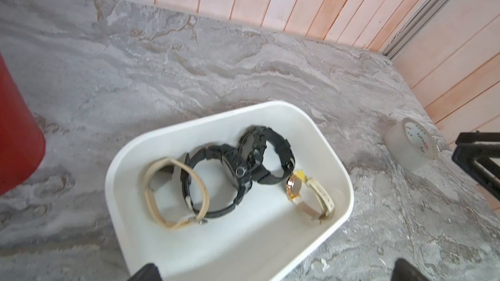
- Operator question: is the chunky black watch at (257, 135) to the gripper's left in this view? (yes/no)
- yes
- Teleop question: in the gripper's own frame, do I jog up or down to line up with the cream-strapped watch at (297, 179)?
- down
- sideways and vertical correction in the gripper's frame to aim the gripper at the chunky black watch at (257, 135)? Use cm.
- left 2.2 cm and down 3.7 cm
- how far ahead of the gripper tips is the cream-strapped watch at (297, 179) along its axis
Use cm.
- around 19.1 cm
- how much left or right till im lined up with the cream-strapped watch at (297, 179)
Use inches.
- right 1.1 in
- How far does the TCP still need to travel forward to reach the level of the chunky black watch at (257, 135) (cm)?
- around 19.1 cm
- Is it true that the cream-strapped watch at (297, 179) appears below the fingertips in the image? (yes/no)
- no
